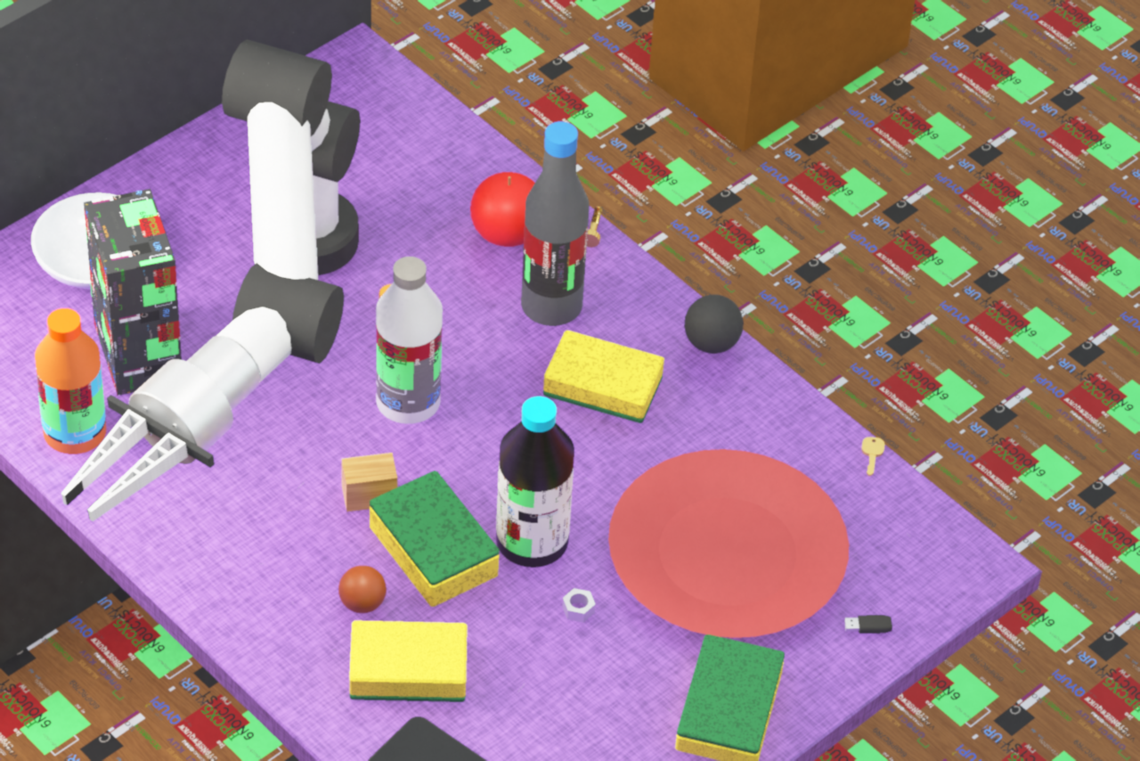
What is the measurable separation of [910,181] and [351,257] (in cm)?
122.5

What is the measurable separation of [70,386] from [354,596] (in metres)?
0.328

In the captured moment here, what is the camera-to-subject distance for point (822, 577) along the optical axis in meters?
3.149

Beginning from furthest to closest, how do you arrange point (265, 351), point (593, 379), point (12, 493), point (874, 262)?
1. point (874, 262)
2. point (12, 493)
3. point (593, 379)
4. point (265, 351)

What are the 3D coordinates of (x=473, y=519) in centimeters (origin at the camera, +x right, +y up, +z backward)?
(-8.7, -12.5, -314.6)

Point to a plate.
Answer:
[728,543]

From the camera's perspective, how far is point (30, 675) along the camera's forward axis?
3.860 m

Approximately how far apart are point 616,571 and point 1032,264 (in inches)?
53.30

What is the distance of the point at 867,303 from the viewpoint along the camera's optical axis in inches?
168.70

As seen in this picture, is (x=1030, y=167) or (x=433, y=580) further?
(x=1030, y=167)

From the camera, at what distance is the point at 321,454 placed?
323.9cm

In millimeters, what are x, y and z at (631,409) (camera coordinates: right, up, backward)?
(58, -27, -3268)

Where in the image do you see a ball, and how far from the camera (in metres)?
(713, 323), 3.300 metres

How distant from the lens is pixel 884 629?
10.241 feet

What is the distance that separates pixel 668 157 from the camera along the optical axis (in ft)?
14.562

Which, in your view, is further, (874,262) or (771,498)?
(874,262)

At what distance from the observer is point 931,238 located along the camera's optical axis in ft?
14.315

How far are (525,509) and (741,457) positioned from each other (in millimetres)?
245

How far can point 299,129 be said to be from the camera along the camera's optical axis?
3.136 meters
